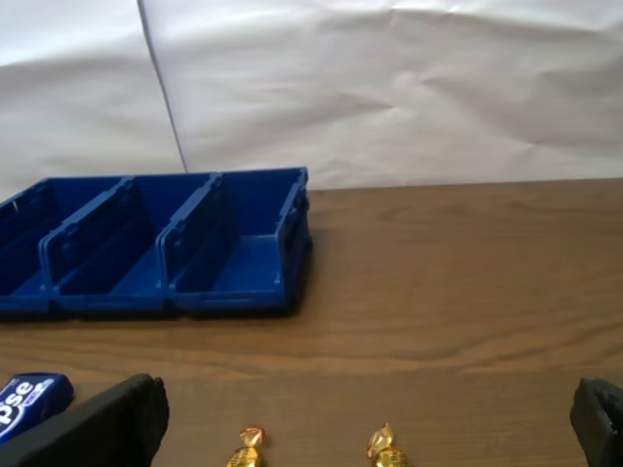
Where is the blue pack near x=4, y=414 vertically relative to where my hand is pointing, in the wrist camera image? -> Down: 146 mm
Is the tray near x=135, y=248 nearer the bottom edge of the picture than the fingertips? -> No
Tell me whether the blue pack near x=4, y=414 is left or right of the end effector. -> Left
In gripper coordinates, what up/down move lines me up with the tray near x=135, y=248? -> Down: 146 mm
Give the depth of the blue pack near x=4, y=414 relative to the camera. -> 269 mm
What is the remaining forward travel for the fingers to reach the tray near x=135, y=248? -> 324 mm
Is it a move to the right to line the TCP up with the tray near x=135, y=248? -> No
